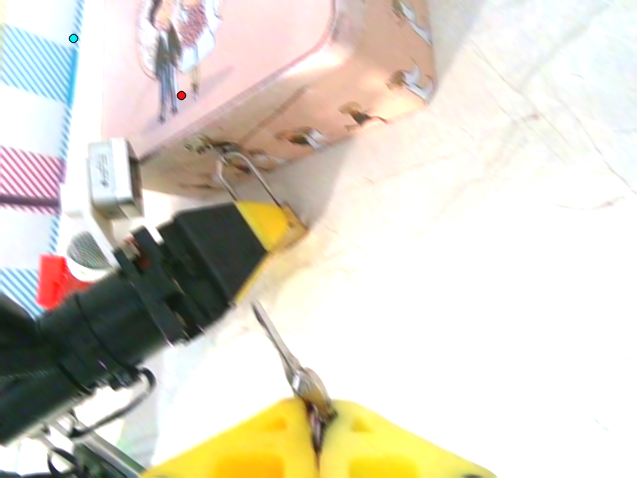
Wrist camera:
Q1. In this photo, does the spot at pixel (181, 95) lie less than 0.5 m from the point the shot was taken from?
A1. Yes

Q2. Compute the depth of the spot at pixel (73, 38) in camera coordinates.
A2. About 0.723 m

